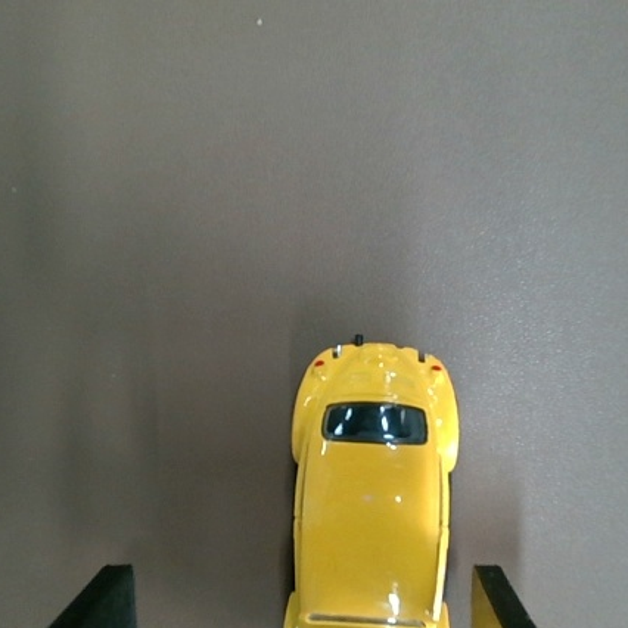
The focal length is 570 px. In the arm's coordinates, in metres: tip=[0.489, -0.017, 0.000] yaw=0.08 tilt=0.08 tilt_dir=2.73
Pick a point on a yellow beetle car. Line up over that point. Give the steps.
Yellow beetle car: at (370, 569)
Where the gripper would land: (304, 576)
Error right in the picture ≈ 0.020 m
Error up in the picture ≈ 0.012 m
Picture right, in the arm's axes = (cos(yaw), sin(yaw)) = (cos(0.08), sin(0.08)) = (0.997, 0.080)
Picture up, in the arm's axes = (-sin(yaw), cos(yaw)) = (-0.080, 0.997)
Move = error right × picture right + error up × picture up = 0.020 × (0.997, 0.080) + 0.012 × (-0.080, 0.997) = (0.019, 0.014) m
Target = tip + move = (0.489, -0.017) + (0.019, 0.014) = (0.508, -0.003) m
Distance to move = √(0.019² + 0.014²) = 0.024 m
Lined up already (within 0.02 m)? 0.024 ≥ 0.02, so no
